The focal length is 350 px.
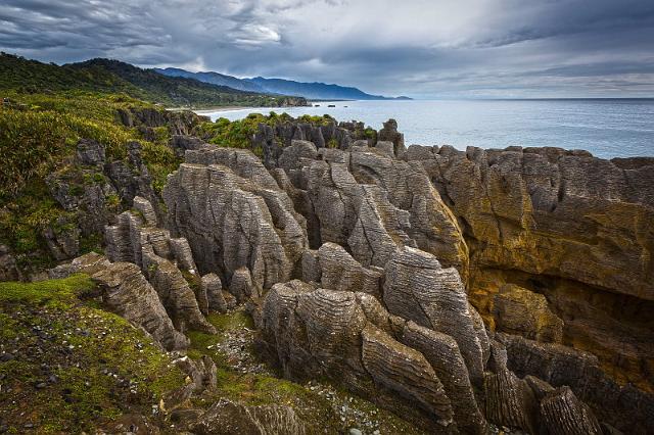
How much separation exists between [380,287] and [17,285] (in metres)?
13.5

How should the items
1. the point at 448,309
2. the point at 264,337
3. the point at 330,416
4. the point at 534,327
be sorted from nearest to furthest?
1. the point at 330,416
2. the point at 448,309
3. the point at 264,337
4. the point at 534,327

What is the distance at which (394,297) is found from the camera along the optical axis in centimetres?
1410

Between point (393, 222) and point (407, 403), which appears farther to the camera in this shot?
point (393, 222)

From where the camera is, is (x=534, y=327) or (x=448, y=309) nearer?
(x=448, y=309)

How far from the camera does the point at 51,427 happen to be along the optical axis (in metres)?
7.30

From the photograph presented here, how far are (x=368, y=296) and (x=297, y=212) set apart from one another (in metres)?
12.8

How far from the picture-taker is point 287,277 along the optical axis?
1959cm

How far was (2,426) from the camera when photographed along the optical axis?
278 inches

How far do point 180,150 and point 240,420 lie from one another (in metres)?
53.6

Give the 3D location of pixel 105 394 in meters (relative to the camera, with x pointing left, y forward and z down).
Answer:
(5.43, 8.58, 4.35)

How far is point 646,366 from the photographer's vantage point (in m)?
19.3

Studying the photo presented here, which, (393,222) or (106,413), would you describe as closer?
(106,413)

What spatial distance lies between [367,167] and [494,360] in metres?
15.0

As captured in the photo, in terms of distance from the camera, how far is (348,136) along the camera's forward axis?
5725cm

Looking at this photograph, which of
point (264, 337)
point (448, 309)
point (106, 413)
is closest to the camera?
point (106, 413)

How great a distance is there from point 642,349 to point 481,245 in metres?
10.5

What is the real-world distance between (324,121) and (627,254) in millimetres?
61264

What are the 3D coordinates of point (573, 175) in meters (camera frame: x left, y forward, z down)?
(-19.46, 27.55, -3.34)

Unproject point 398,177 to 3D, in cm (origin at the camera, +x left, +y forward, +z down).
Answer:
(-473, 2325, -269)

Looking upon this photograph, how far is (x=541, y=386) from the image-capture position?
1238 centimetres

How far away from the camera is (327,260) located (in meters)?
16.8

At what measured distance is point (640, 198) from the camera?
25719mm
